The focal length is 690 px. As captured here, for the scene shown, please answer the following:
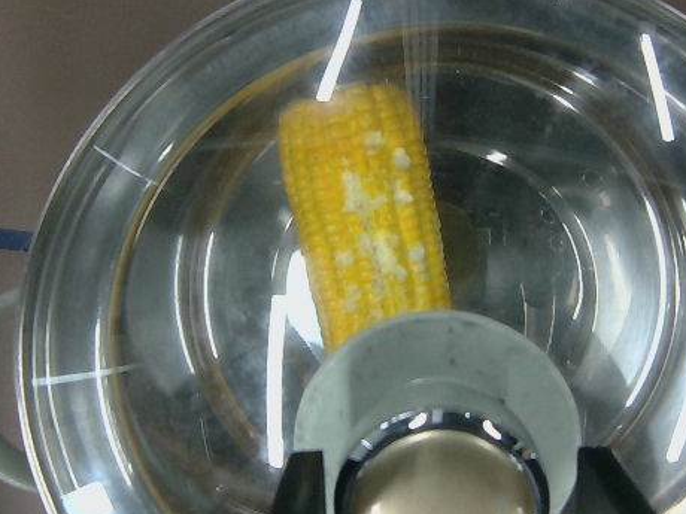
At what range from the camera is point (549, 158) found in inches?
10.20

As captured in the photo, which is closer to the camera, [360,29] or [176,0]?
[360,29]

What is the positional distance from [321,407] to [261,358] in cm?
13.1

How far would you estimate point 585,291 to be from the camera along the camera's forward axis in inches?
10.96

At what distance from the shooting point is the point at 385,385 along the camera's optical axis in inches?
6.04

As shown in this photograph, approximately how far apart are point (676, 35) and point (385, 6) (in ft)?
0.25

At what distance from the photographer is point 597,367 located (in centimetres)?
27.9

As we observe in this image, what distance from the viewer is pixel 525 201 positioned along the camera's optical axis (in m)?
0.28

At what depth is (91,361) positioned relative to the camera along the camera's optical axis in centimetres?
21.4

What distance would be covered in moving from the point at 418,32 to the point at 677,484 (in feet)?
0.58

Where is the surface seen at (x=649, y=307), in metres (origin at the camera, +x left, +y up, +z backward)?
(-0.120, -0.020, -0.262)

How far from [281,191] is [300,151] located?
0.04 metres

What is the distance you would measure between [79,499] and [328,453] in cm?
10.0

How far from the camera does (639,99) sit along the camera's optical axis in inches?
7.67

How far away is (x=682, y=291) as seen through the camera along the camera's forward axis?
0.24 meters

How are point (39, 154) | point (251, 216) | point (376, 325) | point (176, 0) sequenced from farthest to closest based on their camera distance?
point (39, 154)
point (176, 0)
point (251, 216)
point (376, 325)

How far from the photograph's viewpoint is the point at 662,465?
0.24 meters

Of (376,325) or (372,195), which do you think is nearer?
(376,325)

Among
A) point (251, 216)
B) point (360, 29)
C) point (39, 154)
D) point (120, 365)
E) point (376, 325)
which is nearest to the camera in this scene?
point (376, 325)

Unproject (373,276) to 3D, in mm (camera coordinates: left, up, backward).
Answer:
(-10, -7, -235)

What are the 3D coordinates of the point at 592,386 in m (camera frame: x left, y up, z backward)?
(-0.103, -0.054, -0.280)

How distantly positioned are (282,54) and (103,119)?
5.1 cm
